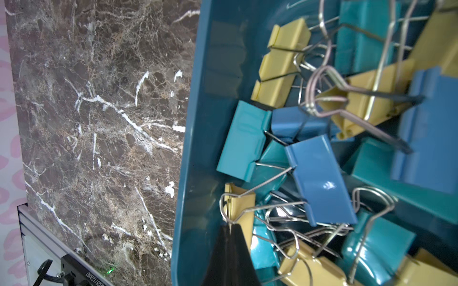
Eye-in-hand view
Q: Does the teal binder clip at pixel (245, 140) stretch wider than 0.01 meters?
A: Yes
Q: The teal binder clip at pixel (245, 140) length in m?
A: Roughly 0.049 meters
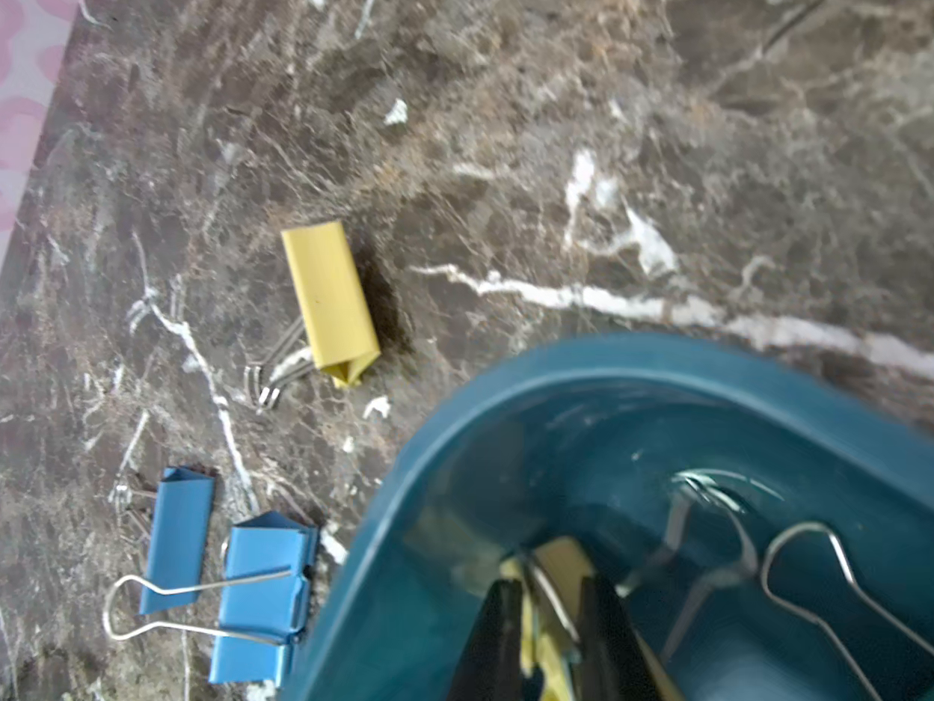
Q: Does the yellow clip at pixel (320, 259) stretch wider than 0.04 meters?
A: No
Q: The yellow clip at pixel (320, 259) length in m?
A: Roughly 0.054 meters
